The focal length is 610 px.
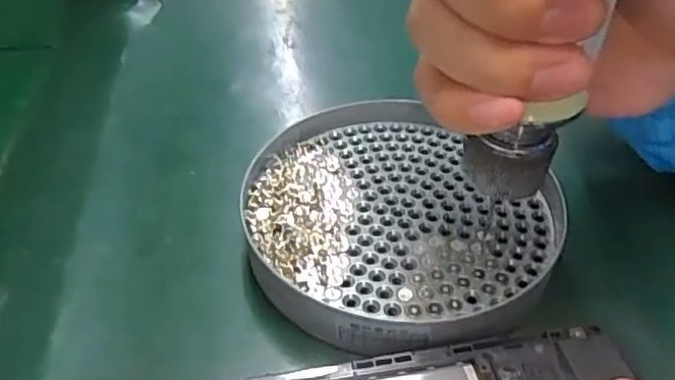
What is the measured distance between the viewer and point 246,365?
7.45 inches

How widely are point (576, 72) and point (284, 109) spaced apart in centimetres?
16.9

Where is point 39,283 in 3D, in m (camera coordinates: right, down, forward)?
(-0.106, 0.033, 0.213)

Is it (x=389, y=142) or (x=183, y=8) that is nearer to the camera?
(x=389, y=142)

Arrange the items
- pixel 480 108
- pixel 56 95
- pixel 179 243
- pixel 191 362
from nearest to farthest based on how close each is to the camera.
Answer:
pixel 480 108 → pixel 191 362 → pixel 179 243 → pixel 56 95

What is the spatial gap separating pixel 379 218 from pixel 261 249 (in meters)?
0.046

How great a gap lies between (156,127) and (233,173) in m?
0.048

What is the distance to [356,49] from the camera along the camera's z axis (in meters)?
0.337

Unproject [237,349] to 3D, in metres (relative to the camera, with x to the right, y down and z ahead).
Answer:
(-0.032, 0.052, 0.195)

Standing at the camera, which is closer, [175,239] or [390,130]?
[175,239]

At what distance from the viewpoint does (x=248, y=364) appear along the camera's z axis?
189 mm

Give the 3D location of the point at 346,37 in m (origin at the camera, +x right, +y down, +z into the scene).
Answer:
(0.005, -0.086, 0.347)

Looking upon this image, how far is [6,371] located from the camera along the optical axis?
0.184 metres

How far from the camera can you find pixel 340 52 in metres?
0.335

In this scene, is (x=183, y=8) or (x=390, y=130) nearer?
(x=390, y=130)

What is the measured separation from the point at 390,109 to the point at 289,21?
12.7cm

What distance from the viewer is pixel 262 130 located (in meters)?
0.284

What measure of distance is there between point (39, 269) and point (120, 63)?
0.139m

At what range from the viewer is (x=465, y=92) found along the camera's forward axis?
6.19 inches

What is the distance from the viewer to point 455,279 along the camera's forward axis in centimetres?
20.3

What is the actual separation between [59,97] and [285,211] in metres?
0.155

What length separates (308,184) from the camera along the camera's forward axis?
0.772 feet

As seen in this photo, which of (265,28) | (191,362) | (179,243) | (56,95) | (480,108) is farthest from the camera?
(265,28)
